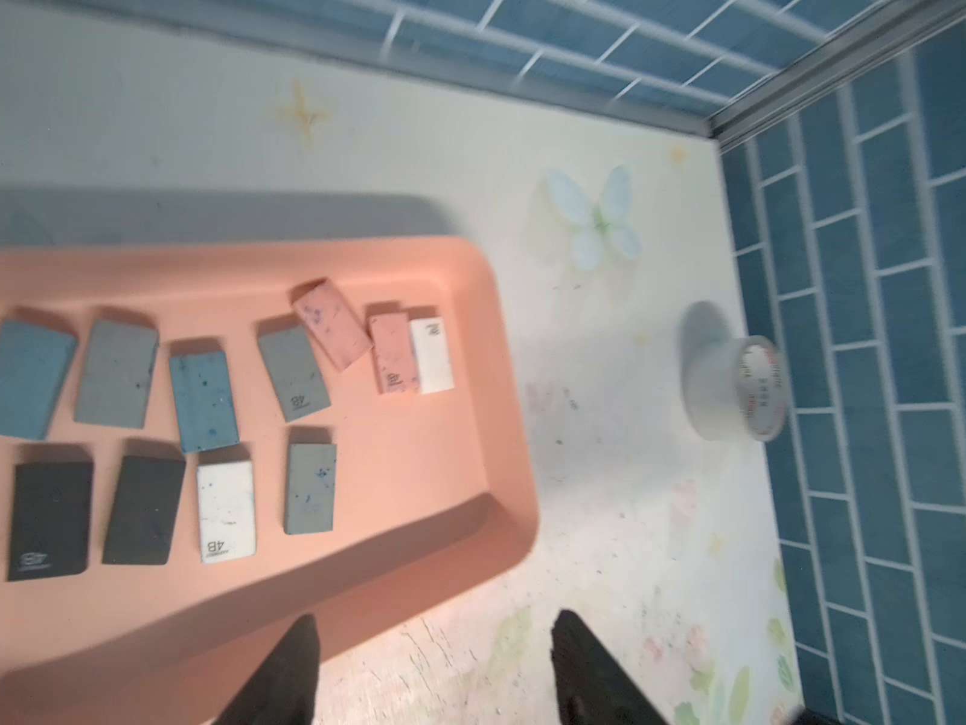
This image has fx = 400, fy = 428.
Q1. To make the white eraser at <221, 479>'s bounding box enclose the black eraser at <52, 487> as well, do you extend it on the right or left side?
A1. Left.

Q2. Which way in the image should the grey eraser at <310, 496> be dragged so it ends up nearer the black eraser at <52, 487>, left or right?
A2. Left.

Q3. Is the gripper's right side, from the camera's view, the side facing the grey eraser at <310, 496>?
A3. No.

